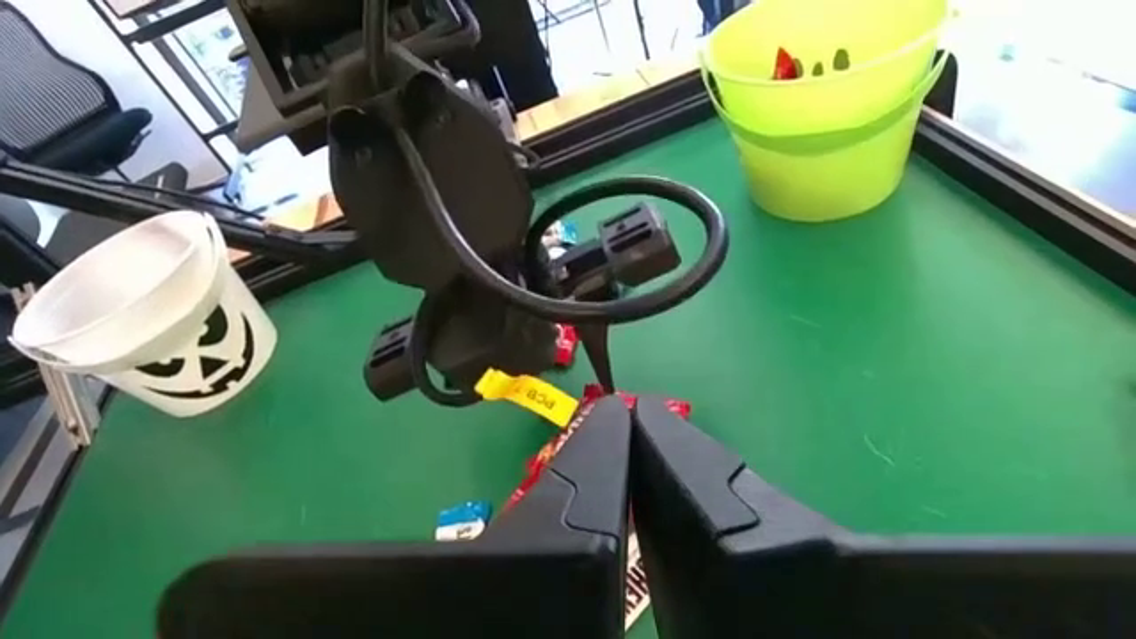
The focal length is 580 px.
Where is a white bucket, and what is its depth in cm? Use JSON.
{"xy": [148, 318], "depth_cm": 40.2}
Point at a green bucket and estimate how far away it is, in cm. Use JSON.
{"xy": [822, 176], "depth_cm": 37.8}
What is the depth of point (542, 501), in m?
0.066
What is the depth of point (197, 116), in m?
2.862
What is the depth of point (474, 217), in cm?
19.6
